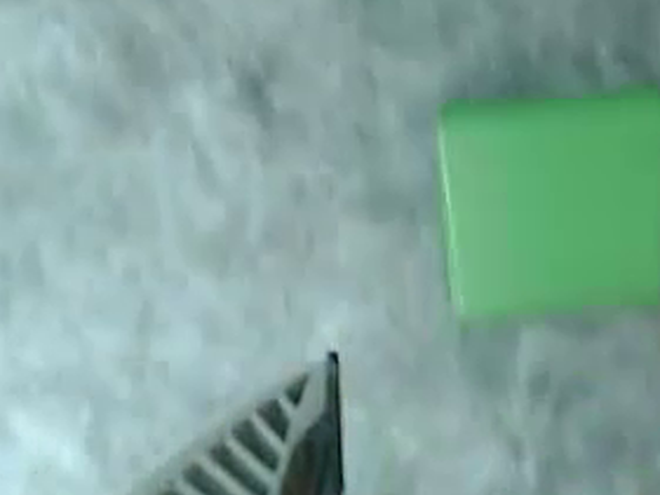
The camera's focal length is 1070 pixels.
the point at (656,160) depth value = 0.151 m.
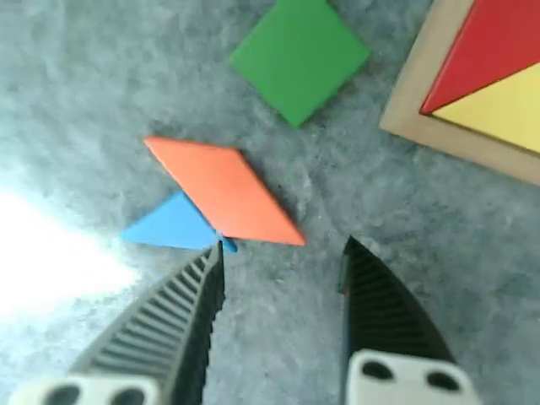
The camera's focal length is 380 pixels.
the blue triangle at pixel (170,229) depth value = 0.143 m.
